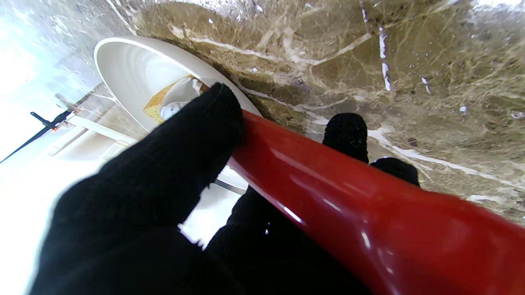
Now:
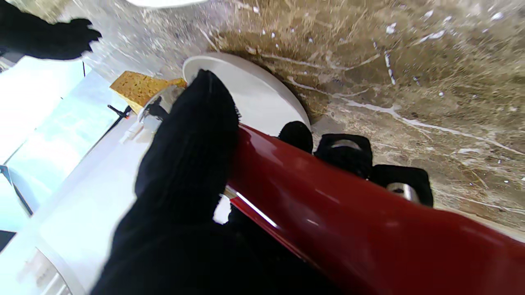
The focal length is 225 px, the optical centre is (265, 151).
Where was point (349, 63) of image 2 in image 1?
[319, 52]
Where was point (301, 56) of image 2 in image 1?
[247, 39]
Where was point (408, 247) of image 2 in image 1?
on the gripper
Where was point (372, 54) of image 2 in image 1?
[358, 33]
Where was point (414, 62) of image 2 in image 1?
[429, 49]
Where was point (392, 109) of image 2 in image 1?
[379, 131]
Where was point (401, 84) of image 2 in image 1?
[400, 90]
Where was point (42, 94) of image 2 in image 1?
out of view
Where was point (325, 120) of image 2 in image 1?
hidden
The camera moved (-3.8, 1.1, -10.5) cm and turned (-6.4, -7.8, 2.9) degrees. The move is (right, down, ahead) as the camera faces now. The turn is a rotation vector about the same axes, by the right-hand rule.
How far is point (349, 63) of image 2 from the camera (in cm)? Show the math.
Same point in image 1: (319, 52)
Lens distortion: small
With the camera's turn undone = (319, 52) rotated by (6.4, 7.8, -2.9) degrees = (351, 11)
Parallax in y = 11 - 63 = -52 px
Pixels from centre = 11 - 151 = -140 px
Depth = (focal length · move down - pixels from centre · move ahead) / parallax = (225 · 1.1 - (-140) · (-10.5)) / (-52) = (247.5 - 1470) / (-52) = -1222.5 / (-52) = 23.5 cm
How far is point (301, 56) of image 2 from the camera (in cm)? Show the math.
Same point in image 1: (247, 39)
Lens distortion: small
With the camera's turn undone = (247, 39) rotated by (6.4, 7.8, -2.9) degrees = (271, 6)
Parallax in y = 6 - 56 = -50 px
Pixels from centre = 6 - 151 = -145 px
Depth = (focal length · move down - pixels from centre · move ahead) / parallax = (225 · 1.1 - (-145) · (-10.5)) / (-50) = (247.5 - 1522.5) / (-50) = -1275 / (-50) = 25.5 cm
